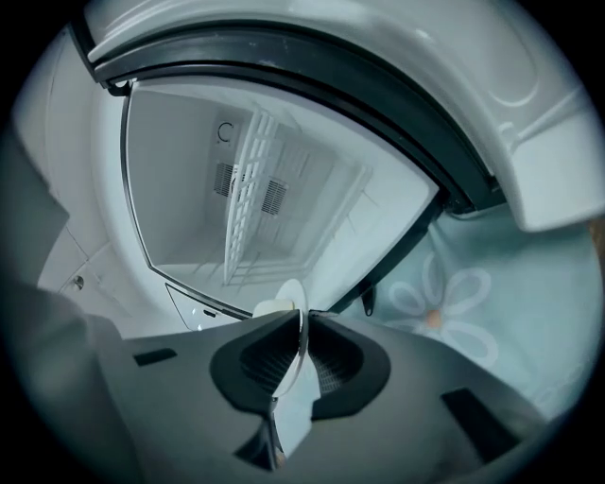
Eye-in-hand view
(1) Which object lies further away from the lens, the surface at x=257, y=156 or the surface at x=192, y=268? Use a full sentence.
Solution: Out of the surface at x=257, y=156 and the surface at x=192, y=268, the one further from the camera is the surface at x=192, y=268.
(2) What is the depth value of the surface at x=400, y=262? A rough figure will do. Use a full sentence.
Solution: In camera coordinates, the surface at x=400, y=262 has a depth of 188 mm.
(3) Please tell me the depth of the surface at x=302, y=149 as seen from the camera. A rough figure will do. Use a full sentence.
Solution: Looking through the camera, the surface at x=302, y=149 is about 275 mm away.
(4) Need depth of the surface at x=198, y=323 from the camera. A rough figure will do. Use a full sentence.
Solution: From where the picture was taken, the surface at x=198, y=323 is about 1249 mm away.
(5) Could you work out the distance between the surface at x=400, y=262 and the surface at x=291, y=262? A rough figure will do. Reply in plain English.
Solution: Straight-line distance, the surface at x=400, y=262 to the surface at x=291, y=262: 321 mm.
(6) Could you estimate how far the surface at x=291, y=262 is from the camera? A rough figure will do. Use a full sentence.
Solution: The photo places the surface at x=291, y=262 at a depth of 450 mm.
